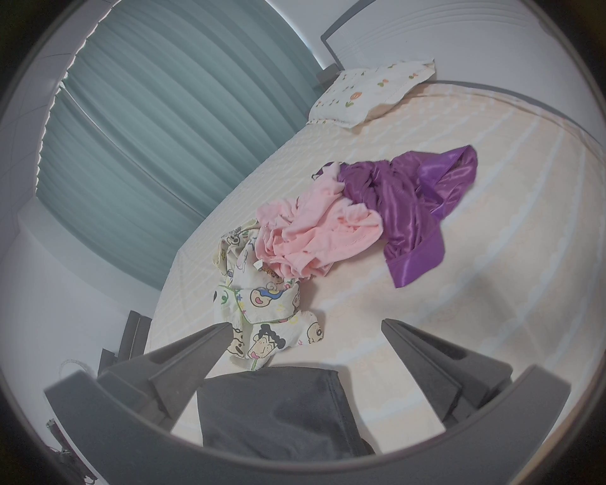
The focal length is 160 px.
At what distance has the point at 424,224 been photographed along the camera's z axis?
170mm

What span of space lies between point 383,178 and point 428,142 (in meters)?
0.199

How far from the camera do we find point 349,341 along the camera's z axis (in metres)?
0.182

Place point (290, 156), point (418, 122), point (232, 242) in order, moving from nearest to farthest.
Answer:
point (232, 242), point (418, 122), point (290, 156)

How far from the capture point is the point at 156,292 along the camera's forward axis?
187.5cm

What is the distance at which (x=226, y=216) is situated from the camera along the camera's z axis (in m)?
0.793

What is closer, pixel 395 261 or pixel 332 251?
pixel 395 261

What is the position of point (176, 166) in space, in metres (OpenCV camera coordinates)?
(-1.100, -0.662, 1.126)

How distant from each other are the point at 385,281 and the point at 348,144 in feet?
1.420

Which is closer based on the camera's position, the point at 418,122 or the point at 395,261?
the point at 395,261

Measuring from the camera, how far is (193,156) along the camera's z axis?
1130 millimetres

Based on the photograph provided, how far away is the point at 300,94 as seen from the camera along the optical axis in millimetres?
1045

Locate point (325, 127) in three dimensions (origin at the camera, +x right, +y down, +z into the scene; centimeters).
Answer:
(11.1, -54.7, 67.6)

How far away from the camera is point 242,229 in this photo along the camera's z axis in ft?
0.990

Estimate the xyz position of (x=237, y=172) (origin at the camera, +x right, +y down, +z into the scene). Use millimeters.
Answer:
(-580, -627, 1335)

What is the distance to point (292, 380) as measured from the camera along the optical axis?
17.2 cm

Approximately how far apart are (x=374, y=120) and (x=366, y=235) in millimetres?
494

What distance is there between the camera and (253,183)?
83.2 cm

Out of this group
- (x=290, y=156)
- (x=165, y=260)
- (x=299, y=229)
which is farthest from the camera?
(x=165, y=260)

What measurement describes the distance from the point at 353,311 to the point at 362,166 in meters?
0.227

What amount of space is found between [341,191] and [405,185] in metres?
0.097

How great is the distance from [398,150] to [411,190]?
18.1cm

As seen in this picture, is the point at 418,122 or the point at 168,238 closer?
the point at 418,122
